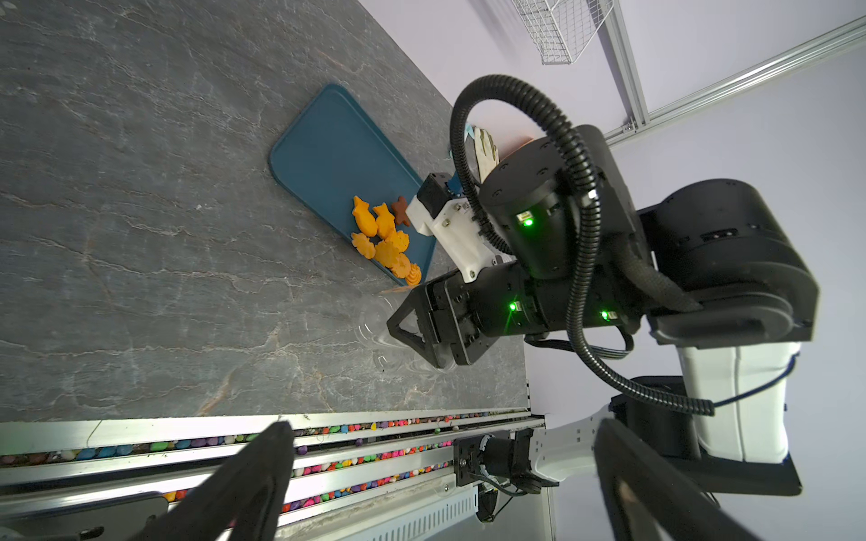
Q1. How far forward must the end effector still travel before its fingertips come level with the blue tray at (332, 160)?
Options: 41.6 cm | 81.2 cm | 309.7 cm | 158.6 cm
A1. 41.6 cm

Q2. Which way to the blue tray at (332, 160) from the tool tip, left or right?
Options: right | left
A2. left

